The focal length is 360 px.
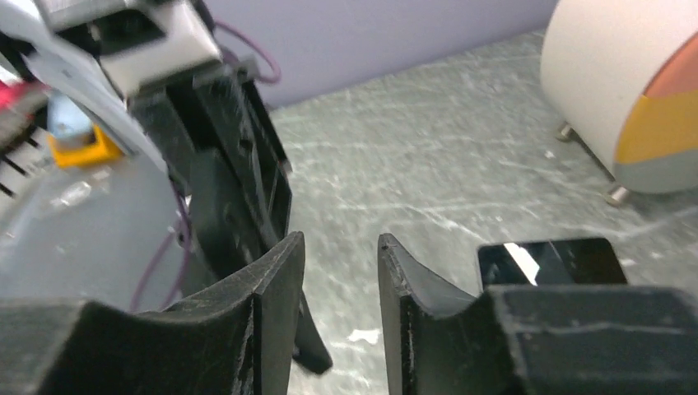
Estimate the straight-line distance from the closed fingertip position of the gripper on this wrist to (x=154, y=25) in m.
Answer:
0.14

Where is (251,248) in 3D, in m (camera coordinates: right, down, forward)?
(-0.051, 0.026, 0.174)

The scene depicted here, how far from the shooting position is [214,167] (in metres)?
0.17

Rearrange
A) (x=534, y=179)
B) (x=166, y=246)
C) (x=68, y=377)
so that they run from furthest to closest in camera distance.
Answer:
(x=166, y=246) > (x=534, y=179) > (x=68, y=377)

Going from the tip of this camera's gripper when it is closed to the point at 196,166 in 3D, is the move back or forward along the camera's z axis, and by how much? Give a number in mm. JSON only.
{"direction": "forward", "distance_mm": 26}

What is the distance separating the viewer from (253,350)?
7.8 cm

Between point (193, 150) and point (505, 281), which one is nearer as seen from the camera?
point (193, 150)

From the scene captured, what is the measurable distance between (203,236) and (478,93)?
1.963ft

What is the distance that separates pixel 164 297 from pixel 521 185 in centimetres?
52.4

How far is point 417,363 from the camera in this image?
65 millimetres

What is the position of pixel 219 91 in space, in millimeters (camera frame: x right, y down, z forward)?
(-75, -57, 195)

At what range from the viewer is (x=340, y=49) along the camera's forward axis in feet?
2.30

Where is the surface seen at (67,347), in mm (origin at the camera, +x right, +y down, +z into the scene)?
(-26, 14, 32)

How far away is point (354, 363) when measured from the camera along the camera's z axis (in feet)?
1.28

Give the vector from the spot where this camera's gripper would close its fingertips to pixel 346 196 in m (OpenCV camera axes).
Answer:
(-0.009, -0.018, 0.401)

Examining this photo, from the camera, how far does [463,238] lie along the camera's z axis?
1.498ft

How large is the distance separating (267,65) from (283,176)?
1.707 ft

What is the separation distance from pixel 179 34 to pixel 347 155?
1.412ft

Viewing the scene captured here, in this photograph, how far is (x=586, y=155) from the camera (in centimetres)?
49.3

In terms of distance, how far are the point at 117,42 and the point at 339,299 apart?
351mm

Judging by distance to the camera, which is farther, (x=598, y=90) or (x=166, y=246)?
(x=166, y=246)

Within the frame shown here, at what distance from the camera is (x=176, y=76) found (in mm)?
195

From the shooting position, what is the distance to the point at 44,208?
715mm

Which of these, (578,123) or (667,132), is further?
(578,123)

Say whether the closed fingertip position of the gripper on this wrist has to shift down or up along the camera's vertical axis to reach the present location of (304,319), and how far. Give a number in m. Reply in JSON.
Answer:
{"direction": "down", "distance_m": 0.055}

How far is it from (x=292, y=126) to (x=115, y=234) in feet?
1.20

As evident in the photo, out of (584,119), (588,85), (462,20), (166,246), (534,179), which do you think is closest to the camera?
(588,85)
